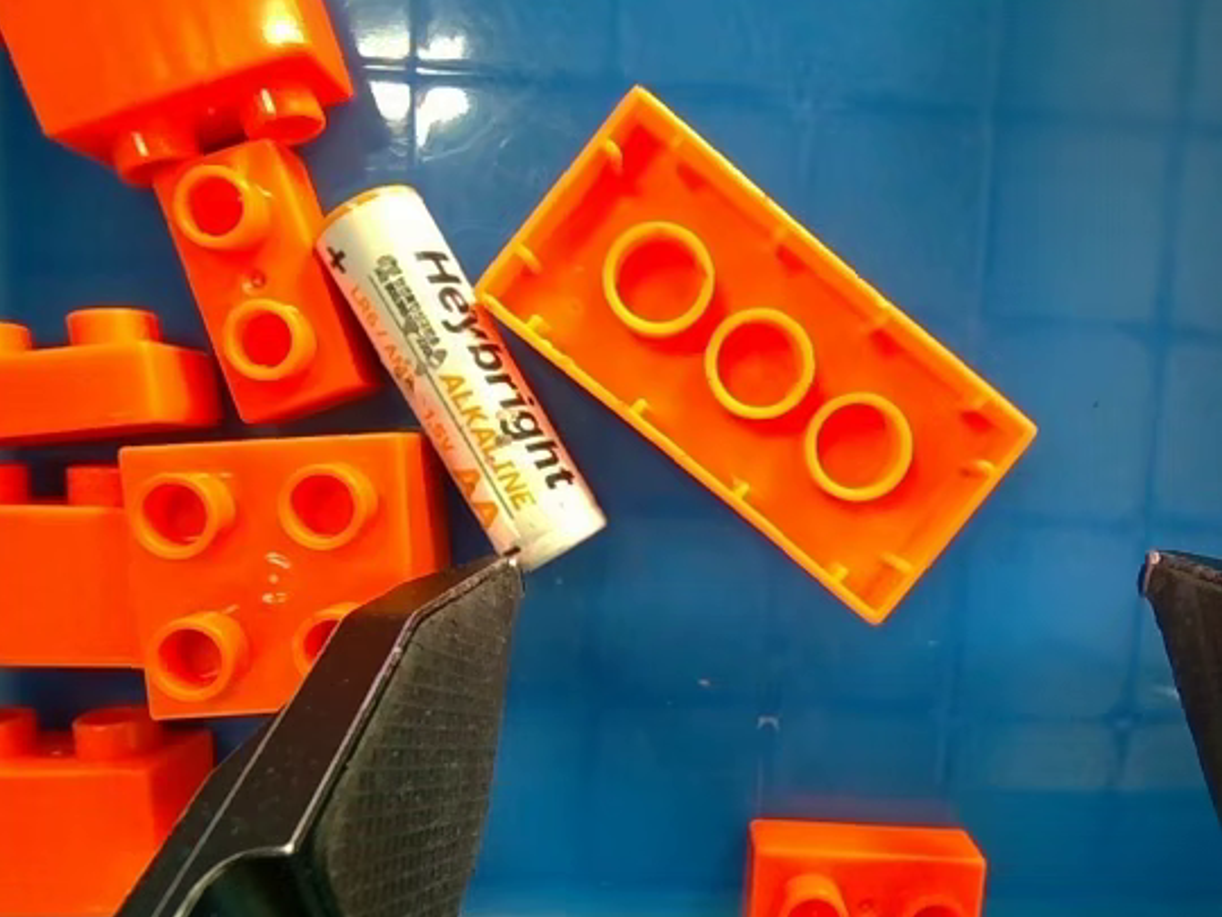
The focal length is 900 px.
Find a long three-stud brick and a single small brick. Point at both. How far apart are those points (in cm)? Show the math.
Long three-stud brick: at (756, 381), depth ~ 11.5 cm
Single small brick: at (865, 886), depth ~ 12.2 cm
Difference across the image ~ 7.0 cm
Depth difference = 12.2 - 11.5 = 0.7 cm
Straight-line distance = sqrt(difference across the image**2 + depth difference**2) = sqrt(7.0**2 + 0.7**2) = 7.0 cm
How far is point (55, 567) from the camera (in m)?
0.108
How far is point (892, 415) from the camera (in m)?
0.112
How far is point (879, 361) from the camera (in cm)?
11.5
